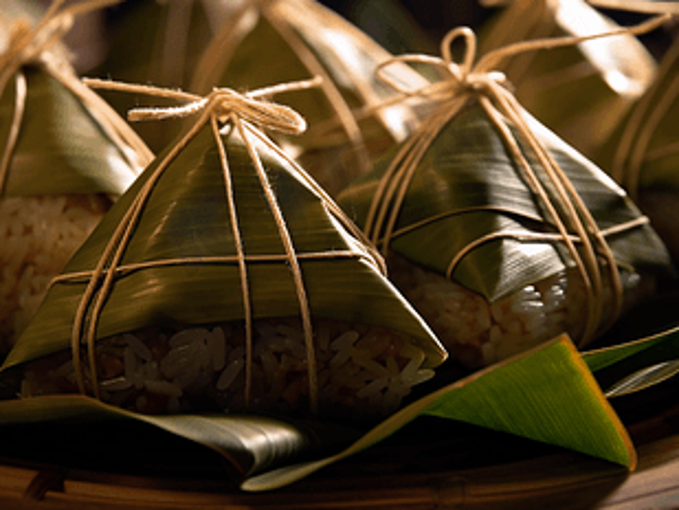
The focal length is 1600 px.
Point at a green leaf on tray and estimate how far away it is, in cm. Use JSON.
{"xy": [506, 407], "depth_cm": 31.7}
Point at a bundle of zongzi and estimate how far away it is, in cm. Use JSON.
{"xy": [227, 286], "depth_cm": 32.3}
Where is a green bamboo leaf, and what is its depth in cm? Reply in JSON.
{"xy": [218, 240], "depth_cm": 32.9}
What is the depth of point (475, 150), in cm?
37.2
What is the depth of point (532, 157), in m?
0.38
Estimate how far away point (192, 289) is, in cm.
32.2
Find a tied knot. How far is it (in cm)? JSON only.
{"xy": [218, 104], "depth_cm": 34.4}
